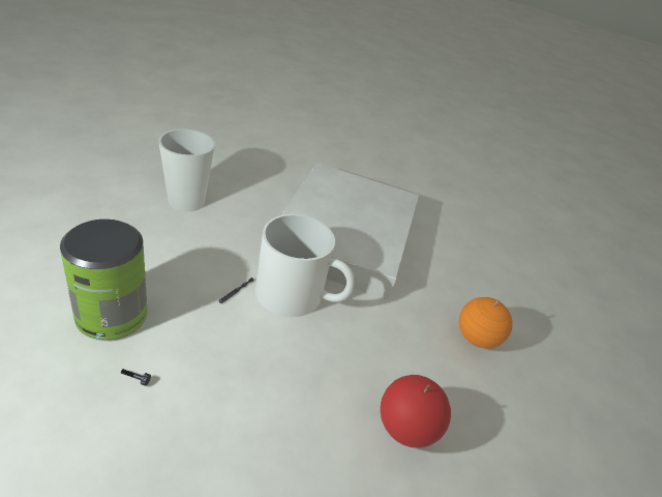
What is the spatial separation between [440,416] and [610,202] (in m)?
0.75

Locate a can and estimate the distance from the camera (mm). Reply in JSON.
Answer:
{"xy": [106, 278], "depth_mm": 466}

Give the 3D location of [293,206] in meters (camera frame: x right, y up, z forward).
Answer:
(-0.054, 0.060, 0.707)

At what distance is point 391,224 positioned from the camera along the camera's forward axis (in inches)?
28.37

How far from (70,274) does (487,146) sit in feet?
2.93

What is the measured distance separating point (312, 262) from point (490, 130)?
78.6 centimetres

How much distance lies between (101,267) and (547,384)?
0.51 meters

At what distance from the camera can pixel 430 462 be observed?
19.22 inches

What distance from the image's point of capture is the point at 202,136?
700 mm

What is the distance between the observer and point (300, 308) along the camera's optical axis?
1.943ft

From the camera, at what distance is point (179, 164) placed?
2.148 ft

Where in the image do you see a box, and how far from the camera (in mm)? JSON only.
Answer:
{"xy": [359, 224], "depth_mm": 705}

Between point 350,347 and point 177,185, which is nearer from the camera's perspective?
point 350,347

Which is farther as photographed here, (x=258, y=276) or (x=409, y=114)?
(x=409, y=114)

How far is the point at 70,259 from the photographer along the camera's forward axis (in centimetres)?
45.7

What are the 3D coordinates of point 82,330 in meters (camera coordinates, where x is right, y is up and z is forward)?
(-0.260, -0.086, 0.518)

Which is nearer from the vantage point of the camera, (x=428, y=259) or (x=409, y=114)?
(x=428, y=259)

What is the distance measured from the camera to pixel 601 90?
1.59 m

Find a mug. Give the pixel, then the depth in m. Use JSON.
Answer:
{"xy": [297, 276], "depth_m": 0.557}

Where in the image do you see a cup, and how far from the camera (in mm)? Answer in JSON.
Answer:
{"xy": [186, 168], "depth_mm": 660}

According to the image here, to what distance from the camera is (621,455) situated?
21.15 inches
